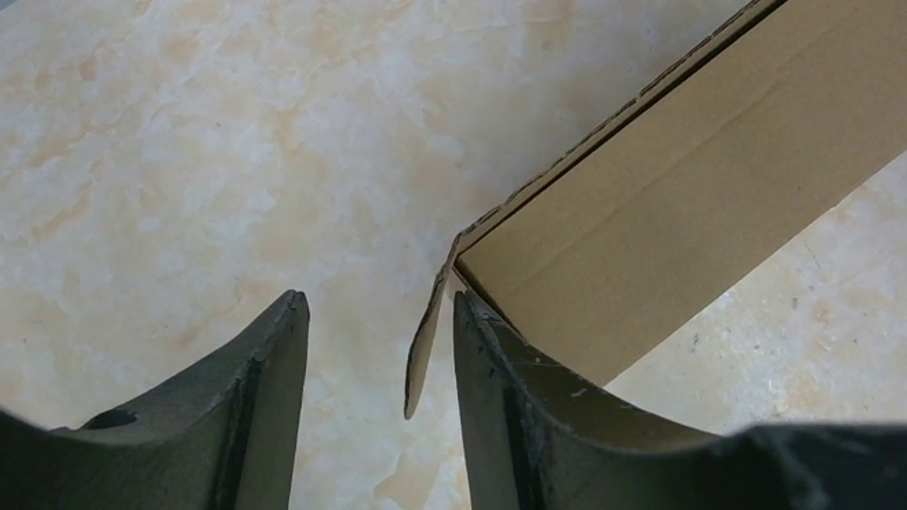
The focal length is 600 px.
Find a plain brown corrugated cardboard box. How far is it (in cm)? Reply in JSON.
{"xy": [809, 90], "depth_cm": 18.8}
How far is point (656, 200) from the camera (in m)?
0.189
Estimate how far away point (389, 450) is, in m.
0.361
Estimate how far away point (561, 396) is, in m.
0.083
